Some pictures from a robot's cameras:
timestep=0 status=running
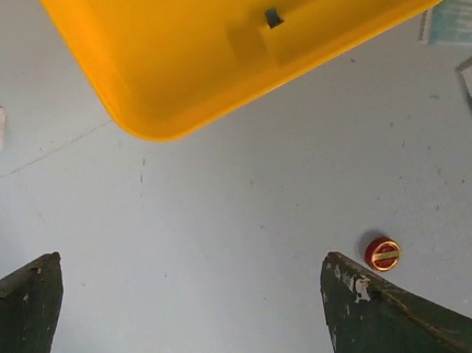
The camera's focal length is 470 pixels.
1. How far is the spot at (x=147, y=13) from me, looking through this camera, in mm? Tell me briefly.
204 millimeters or so.
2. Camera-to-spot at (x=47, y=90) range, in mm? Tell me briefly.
About 263 millimeters from the camera.
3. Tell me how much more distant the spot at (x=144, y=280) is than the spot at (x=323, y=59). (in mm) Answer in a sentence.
The spot at (x=144, y=280) sits 110 millimeters further back.
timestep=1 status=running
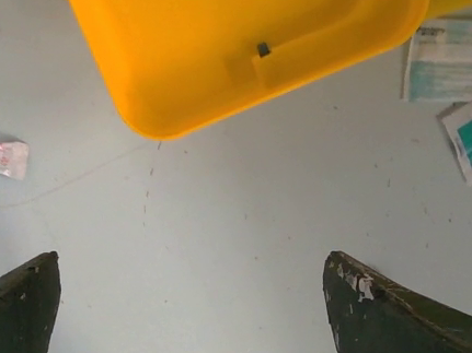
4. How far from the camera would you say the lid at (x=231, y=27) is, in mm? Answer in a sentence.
The lid at (x=231, y=27) sits about 250 millimeters away.
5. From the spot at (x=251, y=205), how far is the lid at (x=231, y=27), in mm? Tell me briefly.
roughly 136 millimeters
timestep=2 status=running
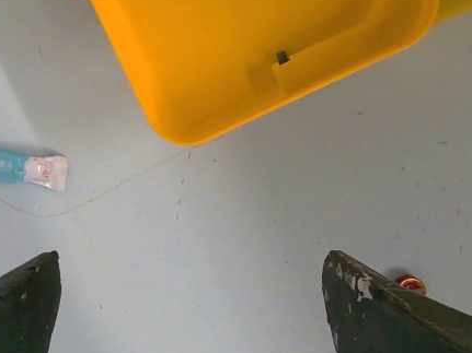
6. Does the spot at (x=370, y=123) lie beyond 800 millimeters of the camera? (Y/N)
N
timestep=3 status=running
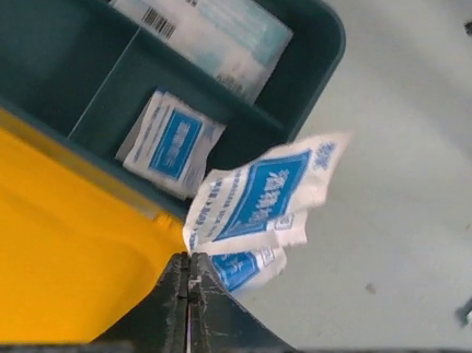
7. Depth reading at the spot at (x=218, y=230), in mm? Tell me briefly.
Looks like 143 millimeters.
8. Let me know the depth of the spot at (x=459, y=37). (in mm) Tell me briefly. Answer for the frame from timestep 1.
368 millimeters, roughly.
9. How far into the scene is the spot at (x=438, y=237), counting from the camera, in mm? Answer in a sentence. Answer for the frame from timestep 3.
It's 469 millimeters away.
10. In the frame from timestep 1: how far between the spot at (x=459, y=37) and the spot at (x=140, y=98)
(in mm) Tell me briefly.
Somewhere around 253 millimeters.
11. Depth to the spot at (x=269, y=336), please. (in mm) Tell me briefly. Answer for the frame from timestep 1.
Around 359 millimeters.
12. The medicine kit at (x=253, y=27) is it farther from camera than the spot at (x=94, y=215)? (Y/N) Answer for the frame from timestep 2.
N
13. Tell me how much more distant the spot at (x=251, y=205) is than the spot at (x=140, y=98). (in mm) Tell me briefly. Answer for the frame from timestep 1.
About 93 millimeters.
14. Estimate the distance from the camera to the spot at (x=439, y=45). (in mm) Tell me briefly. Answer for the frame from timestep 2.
Around 370 millimeters.
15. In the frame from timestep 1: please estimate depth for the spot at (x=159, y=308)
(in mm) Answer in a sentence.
It's about 335 millimeters away.
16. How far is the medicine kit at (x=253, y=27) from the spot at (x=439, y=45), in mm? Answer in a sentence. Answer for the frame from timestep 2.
I get 175 millimeters.
